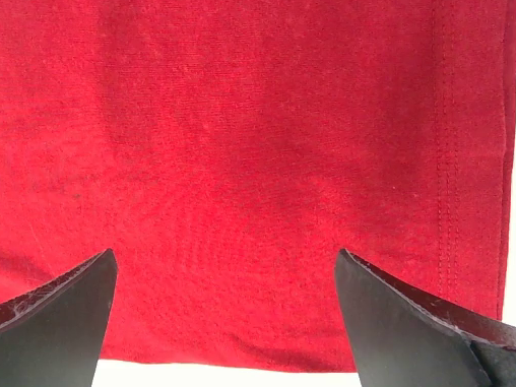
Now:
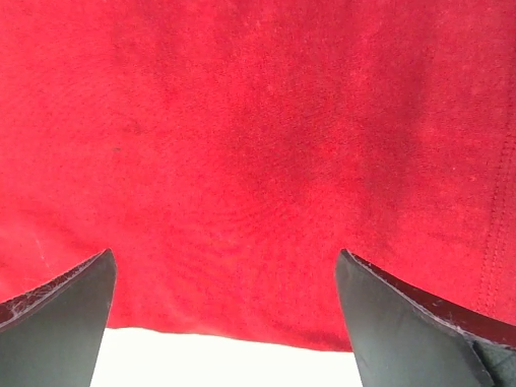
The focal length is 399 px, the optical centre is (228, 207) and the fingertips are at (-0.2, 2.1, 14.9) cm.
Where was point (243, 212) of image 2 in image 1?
[201, 245]
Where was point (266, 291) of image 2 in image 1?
[235, 317]
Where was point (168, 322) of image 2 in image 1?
[147, 353]
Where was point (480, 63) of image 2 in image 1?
[401, 84]
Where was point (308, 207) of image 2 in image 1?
[260, 235]
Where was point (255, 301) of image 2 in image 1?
[226, 327]
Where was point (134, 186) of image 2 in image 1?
[98, 229]
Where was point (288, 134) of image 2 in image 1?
[231, 169]
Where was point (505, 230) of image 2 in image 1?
[454, 242]
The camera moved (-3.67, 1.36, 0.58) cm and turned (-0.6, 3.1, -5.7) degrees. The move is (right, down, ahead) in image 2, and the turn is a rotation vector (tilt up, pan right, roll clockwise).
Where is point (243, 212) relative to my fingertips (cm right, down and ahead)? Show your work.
In image 1: (201, 245)
Lens distortion: small
Corrected for the turn = (201, 245) rotated by (0.6, -3.1, 5.7) degrees = (176, 237)
Disparity in x = 176 - 243 = -67 px
Pixels from centre = 176 - 228 = -52 px
Depth = (focal length · move right - pixels from centre · move ahead) / disparity = (399 · (-3.67) - (-52) · 0.58) / (-67) = (-1464.33 - (-30.16)) / (-67) = -1434.17 / (-67) = 21.4 cm
Right of the camera = (x - centre x) · depth / focal length = (243 - 228) · 21.4 / 399 = 0.8 cm
Down from the camera = (y - centre y) · depth / focal length = (212 - 207) · 21.4 / 399 = 0.3 cm
From the fingertips = (right, down, depth) - fingertips = (0.8, 0.3, 21.4) - (-0.2, 2.1, 14.9) = (1.0, -1.8, 6.5) cm
Between the fingers? no
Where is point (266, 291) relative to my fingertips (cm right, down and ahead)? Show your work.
In image 1: (235, 317)
Lens distortion: small
Corrected for the turn = (235, 317) rotated by (0.6, -3.1, 5.7) degrees = (203, 312)
Disparity in x = 203 - 266 = -63 px
Pixels from centre = 203 - 228 = -25 px
Depth = (focal length · move right - pixels from centre · move ahead) / disparity = (399 · (-3.67) - (-25) · 0.58) / (-63) = (-1464.33 - (-14.5)) / (-63) = -1449.83 / (-63) = 23.0 cm
Right of the camera = (x - centre x) · depth / focal length = (266 - 228) · 23.0 / 399 = 2.2 cm
Down from the camera = (y - centre y) · depth / focal length = (291 - 207) · 23.0 / 399 = 4.8 cm
From the fingertips = (right, down, depth) - fingertips = (2.2, 4.8, 23.0) - (-0.2, 2.1, 14.9) = (2.4, 2.7, 8.1) cm
Between the fingers? no
